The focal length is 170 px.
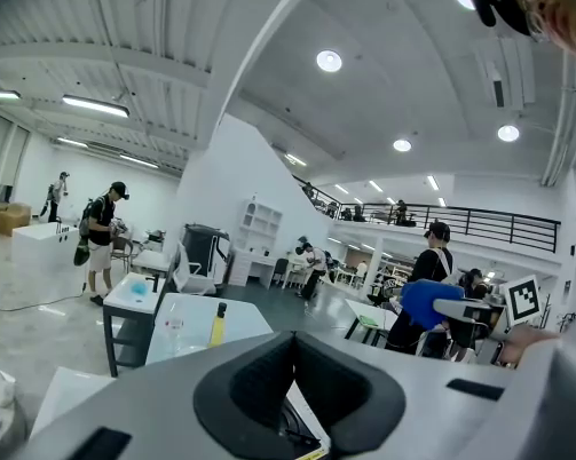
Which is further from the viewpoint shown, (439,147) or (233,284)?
(439,147)

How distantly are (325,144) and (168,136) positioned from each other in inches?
238.42

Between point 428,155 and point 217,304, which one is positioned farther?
point 428,155

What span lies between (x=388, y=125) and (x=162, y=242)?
6901 millimetres

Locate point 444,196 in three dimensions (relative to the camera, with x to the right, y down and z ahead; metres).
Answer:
(6.783, -1.633, 5.874)

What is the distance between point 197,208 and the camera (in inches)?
131.23

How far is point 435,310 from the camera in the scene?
249 millimetres

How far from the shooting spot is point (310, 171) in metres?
8.876

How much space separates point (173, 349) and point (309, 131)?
24.908ft

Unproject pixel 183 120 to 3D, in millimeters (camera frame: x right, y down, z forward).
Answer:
(-1640, -1768, 2277)

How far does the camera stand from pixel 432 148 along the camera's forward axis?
433.4cm

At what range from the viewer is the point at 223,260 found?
8.819 ft

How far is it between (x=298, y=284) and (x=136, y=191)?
575.8 centimetres

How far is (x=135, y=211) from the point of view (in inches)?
173.01

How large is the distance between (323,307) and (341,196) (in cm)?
676.1

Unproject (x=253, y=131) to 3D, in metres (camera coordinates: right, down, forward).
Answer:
(-0.825, -2.403, 3.856)

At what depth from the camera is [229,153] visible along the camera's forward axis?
11.782 ft

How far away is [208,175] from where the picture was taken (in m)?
3.396

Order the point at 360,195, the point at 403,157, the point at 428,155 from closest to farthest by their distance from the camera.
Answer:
the point at 428,155
the point at 403,157
the point at 360,195

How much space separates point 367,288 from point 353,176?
4.724 metres

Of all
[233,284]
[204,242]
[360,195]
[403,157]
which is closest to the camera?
[204,242]

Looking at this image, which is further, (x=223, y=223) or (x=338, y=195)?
(x=338, y=195)

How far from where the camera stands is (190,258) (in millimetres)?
2259
